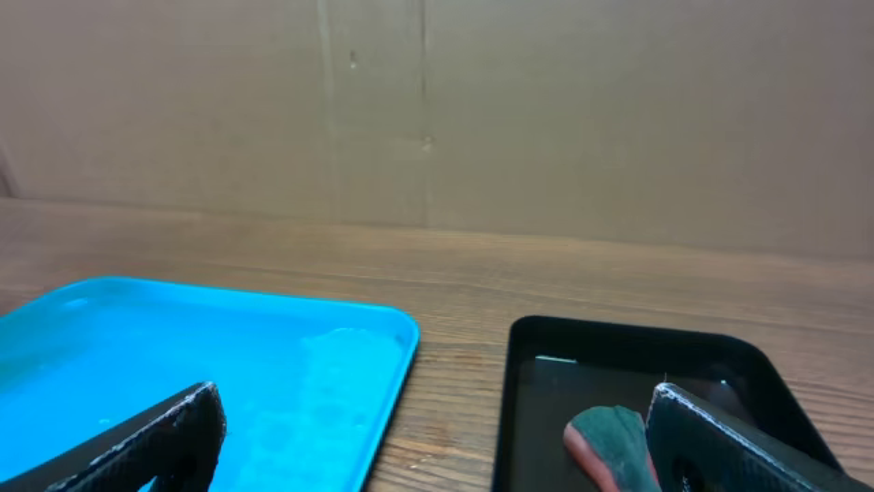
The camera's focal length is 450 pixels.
In gripper coordinates, the vertical delta from the gripper's pointing axis to the green-and-red sponge near (615, 444) is 0.152 m down.
The lateral move that lines the hand up with the green-and-red sponge near (615, 444) is 0.110 m to the right.
The approach-axis offset between the TCP and the green-and-red sponge near (615, 444) is 0.123 m.
